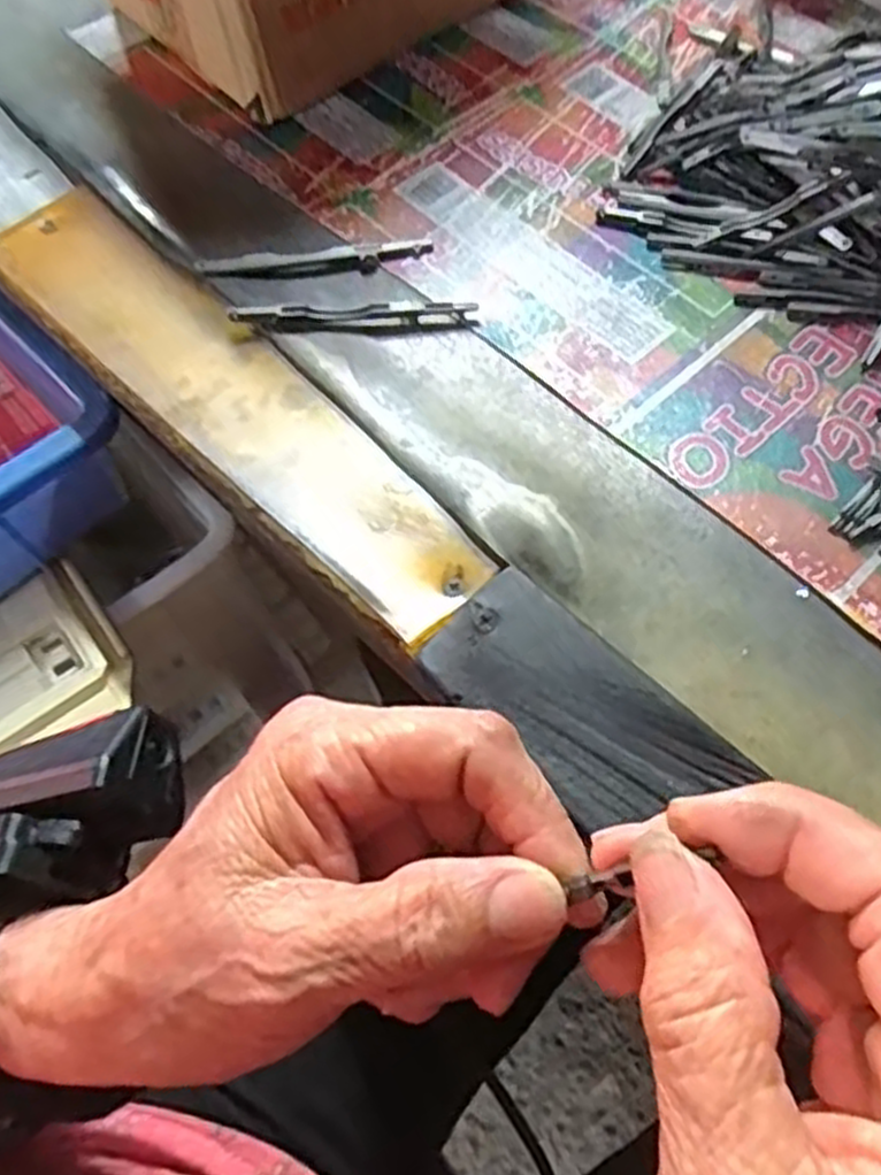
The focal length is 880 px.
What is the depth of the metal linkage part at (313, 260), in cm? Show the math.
Edge pixels: (194, 271), (432, 251)
Real size ~ 10.6 cm
Size in pixels = sqrt((432 - 194)**2 + (271 - 251)**2) = 239 px
Distance = focal length * real size / size in pixels = 880 * 10.6 / 239 = 39.0 cm
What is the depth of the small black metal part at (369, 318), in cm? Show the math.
Edge pixels: (230, 320), (479, 315)
Real size ~ 10.5 cm
Size in pixels = sqrt((479 - 230)**2 + (320 - 315)**2) = 249 px
Distance = focal length * real size / size in pixels = 880 * 10.5 / 249 = 37.1 cm
